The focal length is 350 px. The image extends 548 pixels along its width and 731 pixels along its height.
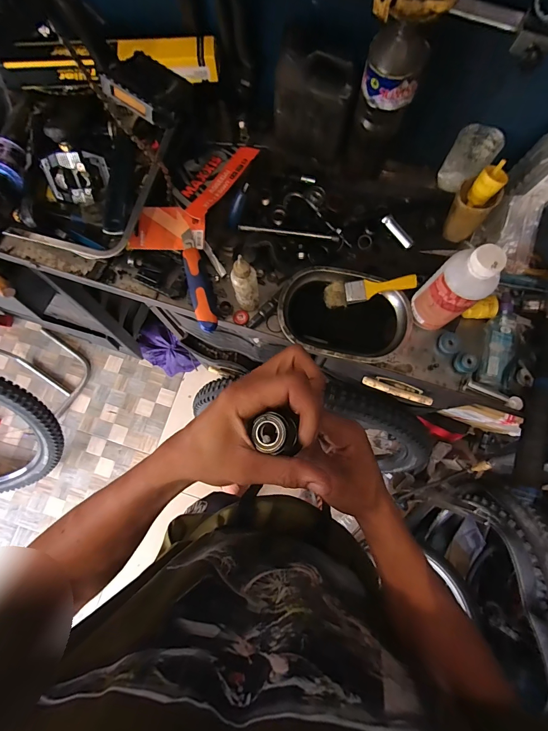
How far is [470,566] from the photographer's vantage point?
4.255 feet

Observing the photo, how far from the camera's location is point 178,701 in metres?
0.191

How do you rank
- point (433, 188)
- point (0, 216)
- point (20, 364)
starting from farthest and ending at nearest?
1. point (20, 364)
2. point (433, 188)
3. point (0, 216)

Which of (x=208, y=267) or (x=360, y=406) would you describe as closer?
(x=208, y=267)

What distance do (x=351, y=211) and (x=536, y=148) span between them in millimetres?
296

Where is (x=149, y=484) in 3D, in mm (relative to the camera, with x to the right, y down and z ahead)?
(-101, 96, 280)

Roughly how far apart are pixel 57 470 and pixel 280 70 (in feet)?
4.937

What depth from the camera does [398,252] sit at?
0.632 metres

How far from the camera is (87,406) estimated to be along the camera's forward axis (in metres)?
1.436

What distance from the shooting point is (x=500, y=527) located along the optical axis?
100.0 cm

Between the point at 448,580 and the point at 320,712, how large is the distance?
45.85 inches

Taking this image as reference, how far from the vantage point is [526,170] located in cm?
56.0

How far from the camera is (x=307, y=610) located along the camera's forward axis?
280 millimetres

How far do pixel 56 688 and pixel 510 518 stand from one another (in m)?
1.168

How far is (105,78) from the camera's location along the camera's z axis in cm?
39.7

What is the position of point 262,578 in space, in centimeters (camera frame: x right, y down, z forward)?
(-1.2, 21.0, 34.2)

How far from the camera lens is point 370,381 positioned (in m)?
0.691

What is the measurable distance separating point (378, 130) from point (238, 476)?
575 millimetres

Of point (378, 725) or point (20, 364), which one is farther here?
point (20, 364)

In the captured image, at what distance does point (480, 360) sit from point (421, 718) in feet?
1.655

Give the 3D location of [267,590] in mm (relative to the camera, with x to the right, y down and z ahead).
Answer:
(-6, 208, 322)

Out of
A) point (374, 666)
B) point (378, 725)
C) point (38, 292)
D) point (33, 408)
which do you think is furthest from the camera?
point (33, 408)

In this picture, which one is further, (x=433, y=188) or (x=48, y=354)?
(x=48, y=354)
